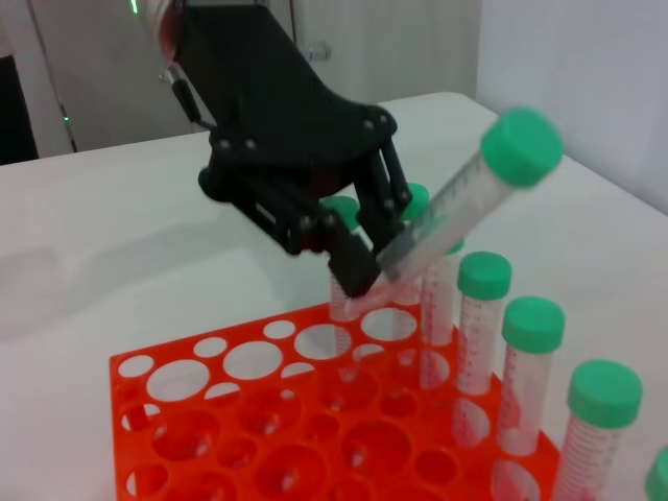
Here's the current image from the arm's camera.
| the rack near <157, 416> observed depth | 28.7 cm. |
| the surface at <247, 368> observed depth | 38.6 cm. |
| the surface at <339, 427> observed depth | 28.0 cm. |
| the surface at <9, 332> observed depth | 44.0 cm. |
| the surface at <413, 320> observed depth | 33.6 cm. |
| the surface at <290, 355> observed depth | 31.4 cm. |
